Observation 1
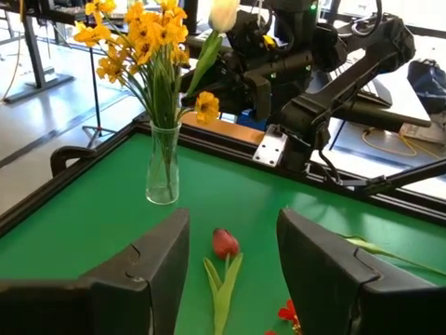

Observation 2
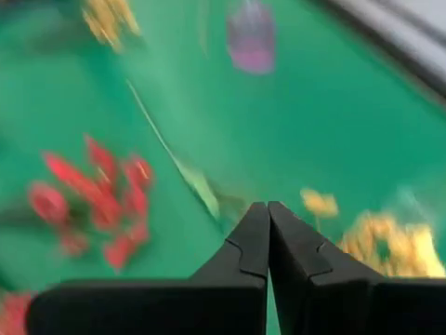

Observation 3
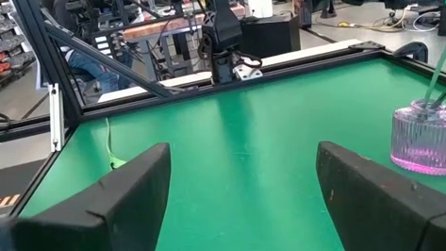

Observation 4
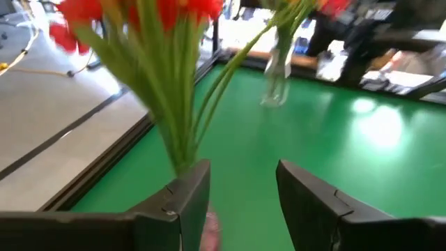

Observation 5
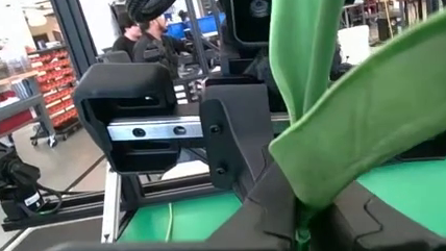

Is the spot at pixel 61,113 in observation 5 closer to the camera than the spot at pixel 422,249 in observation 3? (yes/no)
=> no
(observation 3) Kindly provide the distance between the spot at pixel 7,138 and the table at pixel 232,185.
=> approximately 23.4 inches
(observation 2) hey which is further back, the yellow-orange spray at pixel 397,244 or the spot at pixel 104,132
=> the spot at pixel 104,132
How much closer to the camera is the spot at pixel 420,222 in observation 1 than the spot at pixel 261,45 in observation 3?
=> 80.2 inches
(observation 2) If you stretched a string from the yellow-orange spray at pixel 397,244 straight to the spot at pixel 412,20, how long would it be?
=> approximately 15.1 inches
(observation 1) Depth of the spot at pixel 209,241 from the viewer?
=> approximately 18.0 inches
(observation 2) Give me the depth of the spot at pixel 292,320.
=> approximately 3.1 inches
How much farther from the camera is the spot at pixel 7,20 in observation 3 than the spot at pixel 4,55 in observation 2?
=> 158.1 inches
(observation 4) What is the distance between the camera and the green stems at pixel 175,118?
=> approximately 6.5 inches
